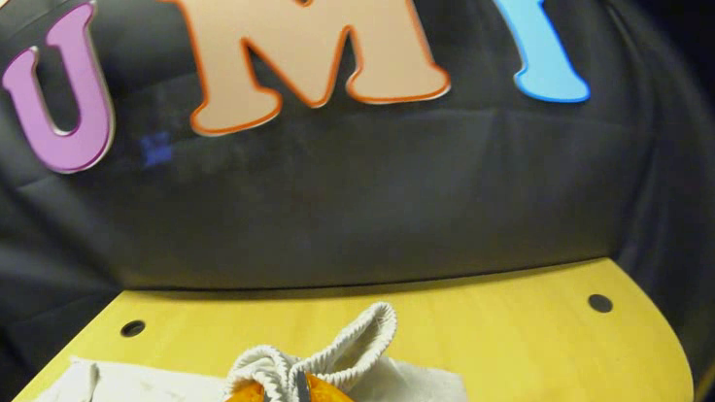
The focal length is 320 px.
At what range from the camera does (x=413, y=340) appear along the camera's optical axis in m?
0.347

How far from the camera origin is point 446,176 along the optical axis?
15.14 inches

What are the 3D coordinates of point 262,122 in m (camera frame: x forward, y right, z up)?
(0.339, -0.104, 0.105)

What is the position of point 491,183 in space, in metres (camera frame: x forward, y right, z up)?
(0.391, 0.180, 0.033)

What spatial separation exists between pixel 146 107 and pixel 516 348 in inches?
22.18

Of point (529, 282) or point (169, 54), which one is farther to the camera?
point (529, 282)

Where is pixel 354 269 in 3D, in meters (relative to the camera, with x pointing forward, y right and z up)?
(0.455, -0.003, -0.115)

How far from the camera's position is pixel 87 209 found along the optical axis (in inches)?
14.69

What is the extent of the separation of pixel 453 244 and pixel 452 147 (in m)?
0.161

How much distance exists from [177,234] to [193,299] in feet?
0.515

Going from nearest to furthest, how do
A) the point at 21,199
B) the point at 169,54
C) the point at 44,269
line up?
the point at 169,54
the point at 21,199
the point at 44,269

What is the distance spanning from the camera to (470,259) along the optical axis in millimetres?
453

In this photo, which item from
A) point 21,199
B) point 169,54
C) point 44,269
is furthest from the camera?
point 44,269

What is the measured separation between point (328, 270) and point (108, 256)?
40.9 cm

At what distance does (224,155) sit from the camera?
14.01 inches

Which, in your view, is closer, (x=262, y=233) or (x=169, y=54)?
(x=169, y=54)

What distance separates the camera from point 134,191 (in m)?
0.368

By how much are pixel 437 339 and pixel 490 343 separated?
0.227ft

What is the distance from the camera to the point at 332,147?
0.360 metres

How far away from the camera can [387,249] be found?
1.436ft

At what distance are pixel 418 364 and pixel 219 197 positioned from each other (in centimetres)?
34.6

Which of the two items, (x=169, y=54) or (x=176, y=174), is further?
(x=176, y=174)

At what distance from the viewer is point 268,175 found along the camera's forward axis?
0.373 meters
